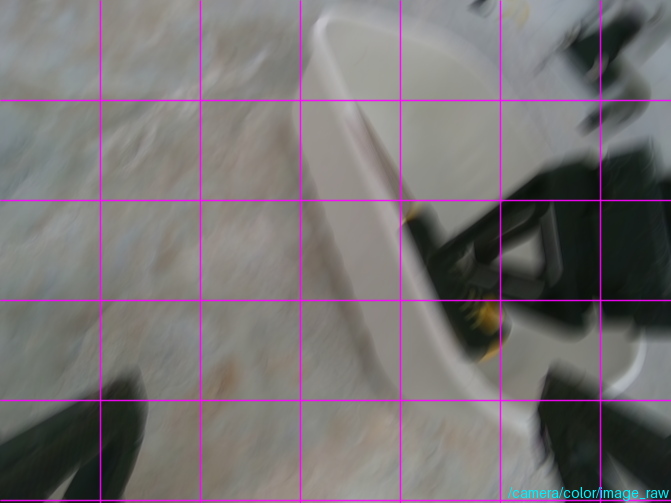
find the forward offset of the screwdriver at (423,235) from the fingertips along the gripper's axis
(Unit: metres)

0.159

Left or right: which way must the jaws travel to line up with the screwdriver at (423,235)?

right

